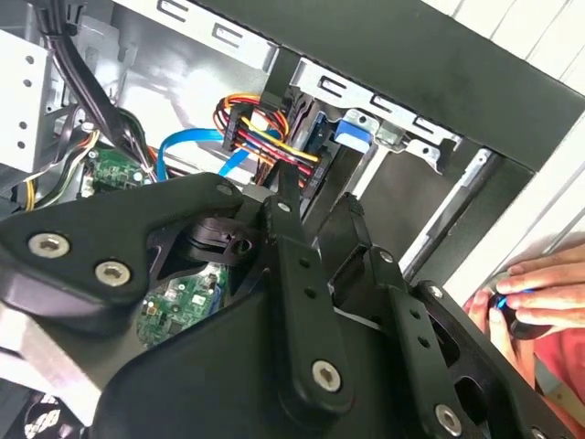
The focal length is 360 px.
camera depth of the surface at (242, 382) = 6.2 centimeters
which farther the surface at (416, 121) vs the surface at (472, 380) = The surface at (416, 121)
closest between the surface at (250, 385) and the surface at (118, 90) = The surface at (250, 385)
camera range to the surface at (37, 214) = 6.9 centimeters
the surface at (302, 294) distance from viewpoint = 7.8 centimeters
